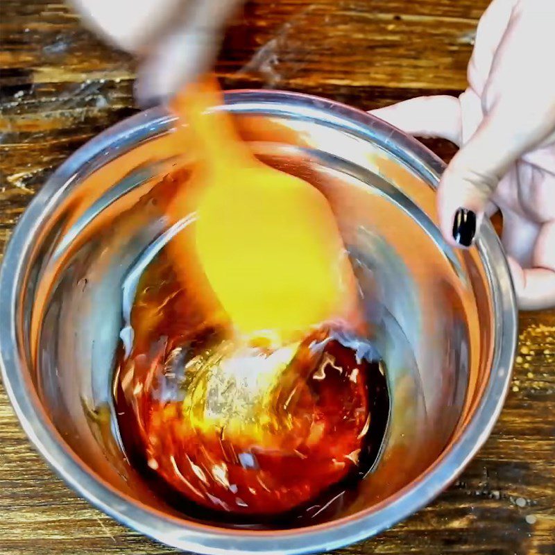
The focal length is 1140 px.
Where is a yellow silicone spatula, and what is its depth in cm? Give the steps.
Pixel: (260, 229)
Endpoints: (181, 94), (314, 325)
Apparent size = √((314 - 181)² + (325 - 94)²) = 267 px
Real size ≈ 10.5 cm
Depth = focal length × real size / apparent size = 1140 × 10.5 / 267 = 44.8 cm
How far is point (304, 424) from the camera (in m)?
0.437
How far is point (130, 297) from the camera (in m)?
0.451
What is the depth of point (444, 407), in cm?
41.1
